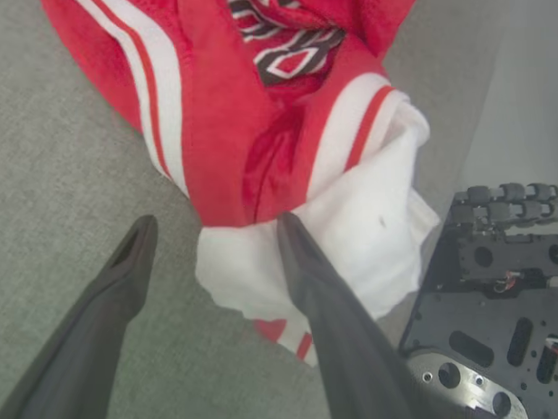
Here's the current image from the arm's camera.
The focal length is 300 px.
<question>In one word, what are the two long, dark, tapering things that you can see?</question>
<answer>Fingers</answer>
<question>how far the point at 146,96 from the point at 363,236
No need to be exact. Reply in plain English.</question>
<answer>The distance from the point at 146,96 to the point at 363,236 is 9 cm.</answer>
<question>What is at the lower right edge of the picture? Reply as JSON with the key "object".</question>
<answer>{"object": "black machine part with holes and slots"}</answer>
<question>Now determine: the point at 242,330 or the point at 146,96, which is farther from the camera? Reply in plain English.</question>
<answer>Measured from the camera, the farther of the point at 242,330 and the point at 146,96 is the point at 242,330.</answer>
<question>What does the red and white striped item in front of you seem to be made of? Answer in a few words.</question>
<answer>Soft fabric</answer>
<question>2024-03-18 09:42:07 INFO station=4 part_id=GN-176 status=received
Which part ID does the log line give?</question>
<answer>The part ID in the log line is GN-176.</answer>
<question>The point at 335,346 vs the point at 363,236: is the first one farther from the camera? Answer yes or no.</question>
<answer>No</answer>
<question>Which is closest to the camera between the point at 475,83 and the point at 86,98? Reply in plain English.</question>
<answer>Depth-wise, of the point at 475,83 and the point at 86,98, the nearer is the point at 86,98.</answer>
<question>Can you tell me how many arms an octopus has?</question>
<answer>An octopus has eight arms.</answer>
